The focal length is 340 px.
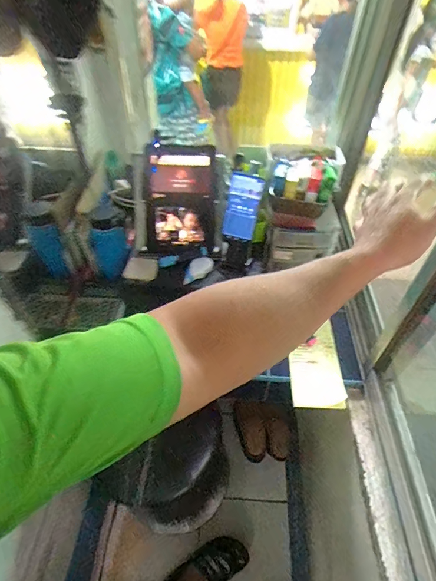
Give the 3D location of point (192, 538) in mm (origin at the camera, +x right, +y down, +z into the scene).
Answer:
(-85, 817, 1138)

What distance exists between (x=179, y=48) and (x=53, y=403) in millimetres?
2444

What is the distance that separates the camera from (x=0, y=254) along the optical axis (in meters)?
0.79

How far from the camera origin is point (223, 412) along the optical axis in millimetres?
1301

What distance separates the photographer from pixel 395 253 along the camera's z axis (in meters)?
0.39

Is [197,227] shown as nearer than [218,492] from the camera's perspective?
Yes

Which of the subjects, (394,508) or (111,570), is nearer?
(394,508)

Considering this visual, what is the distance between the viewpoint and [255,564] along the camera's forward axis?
1073mm

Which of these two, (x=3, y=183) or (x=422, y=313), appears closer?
(x=422, y=313)

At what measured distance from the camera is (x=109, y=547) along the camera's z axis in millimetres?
1081

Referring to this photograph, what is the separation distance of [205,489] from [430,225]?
1176 mm

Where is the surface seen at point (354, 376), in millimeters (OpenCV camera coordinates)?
(296, 187, 746)

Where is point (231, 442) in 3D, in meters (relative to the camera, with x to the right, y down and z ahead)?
(0.052, 0.566, 1.288)

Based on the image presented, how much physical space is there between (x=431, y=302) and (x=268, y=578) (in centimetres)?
101.9

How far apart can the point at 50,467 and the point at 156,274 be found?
666mm

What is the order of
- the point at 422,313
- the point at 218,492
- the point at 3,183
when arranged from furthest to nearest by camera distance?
1. the point at 218,492
2. the point at 3,183
3. the point at 422,313

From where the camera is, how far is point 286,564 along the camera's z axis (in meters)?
1.07

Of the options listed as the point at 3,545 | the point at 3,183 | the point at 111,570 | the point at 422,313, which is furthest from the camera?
the point at 111,570

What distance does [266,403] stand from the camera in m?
1.30

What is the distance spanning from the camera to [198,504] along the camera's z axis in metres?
1.19

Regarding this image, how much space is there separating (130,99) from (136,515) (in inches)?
55.22

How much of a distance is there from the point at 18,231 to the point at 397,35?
0.99 metres

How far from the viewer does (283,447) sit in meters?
1.27
